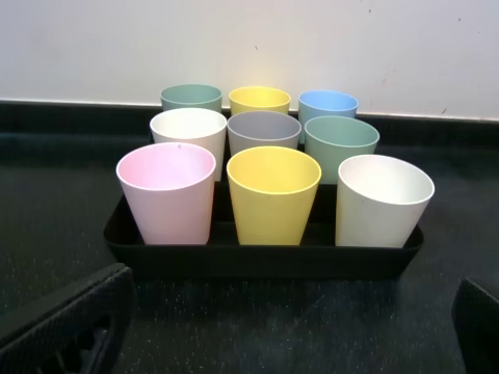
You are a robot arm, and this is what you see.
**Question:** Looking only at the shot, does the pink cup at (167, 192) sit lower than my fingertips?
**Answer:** No

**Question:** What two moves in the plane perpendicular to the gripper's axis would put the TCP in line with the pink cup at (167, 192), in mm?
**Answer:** Left by 85 mm; down by 34 mm

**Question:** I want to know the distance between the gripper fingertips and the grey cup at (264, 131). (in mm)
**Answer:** About 289 mm

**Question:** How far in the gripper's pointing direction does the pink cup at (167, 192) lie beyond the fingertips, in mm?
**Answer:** About 134 mm

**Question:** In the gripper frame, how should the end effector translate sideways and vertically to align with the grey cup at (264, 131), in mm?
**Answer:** Left by 32 mm; down by 36 mm

